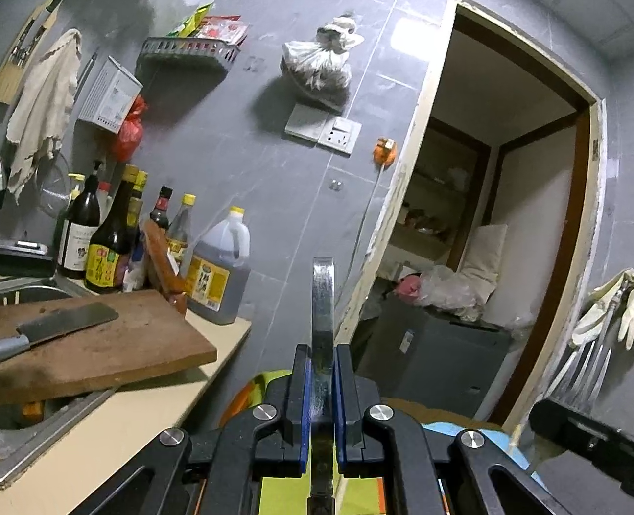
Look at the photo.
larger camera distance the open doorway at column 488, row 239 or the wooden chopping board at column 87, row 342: the open doorway
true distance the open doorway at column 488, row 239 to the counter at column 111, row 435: 185.2 cm
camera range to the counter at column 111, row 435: 20.9 cm
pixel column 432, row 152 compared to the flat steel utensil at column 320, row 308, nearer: the flat steel utensil at column 320, row 308
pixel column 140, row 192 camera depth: 65.1 cm
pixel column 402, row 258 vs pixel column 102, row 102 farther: pixel column 402, row 258
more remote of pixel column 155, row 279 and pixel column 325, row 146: pixel column 325, row 146
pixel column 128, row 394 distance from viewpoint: 28.2 cm
